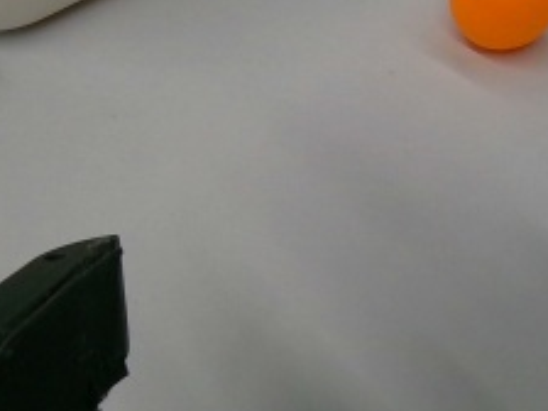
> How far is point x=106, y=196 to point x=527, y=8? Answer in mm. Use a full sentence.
Taking depth into account, point x=106, y=196 and point x=527, y=8 are 154 mm apart.
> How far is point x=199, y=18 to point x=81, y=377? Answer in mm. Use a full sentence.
Taking depth into account, point x=199, y=18 and point x=81, y=377 are 199 mm apart.
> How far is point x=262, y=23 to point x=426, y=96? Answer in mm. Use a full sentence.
Taking depth into account, point x=262, y=23 and point x=426, y=96 are 81 mm apart.
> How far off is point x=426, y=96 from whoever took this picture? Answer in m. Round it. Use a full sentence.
Relative to the camera, point x=426, y=96 sits at a depth of 0.19 m.
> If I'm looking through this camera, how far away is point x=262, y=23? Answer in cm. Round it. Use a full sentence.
Along the camera's viewing axis, point x=262, y=23 is 23 cm out.
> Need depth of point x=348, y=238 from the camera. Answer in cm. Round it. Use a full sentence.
The camera sees point x=348, y=238 at a depth of 16 cm.
